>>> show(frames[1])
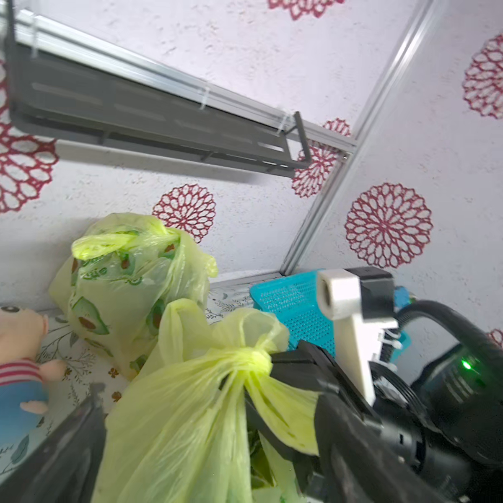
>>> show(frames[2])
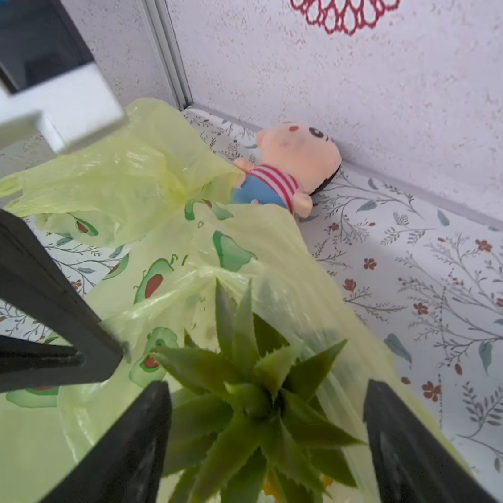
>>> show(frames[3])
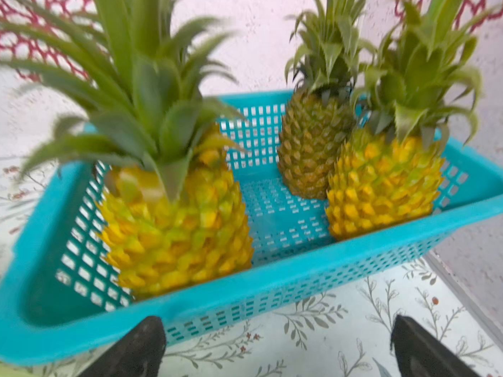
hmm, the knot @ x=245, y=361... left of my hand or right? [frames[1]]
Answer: Right
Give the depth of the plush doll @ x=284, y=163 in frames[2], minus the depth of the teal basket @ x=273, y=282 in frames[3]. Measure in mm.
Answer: 278 millimeters
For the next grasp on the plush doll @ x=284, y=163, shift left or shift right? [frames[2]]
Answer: Right
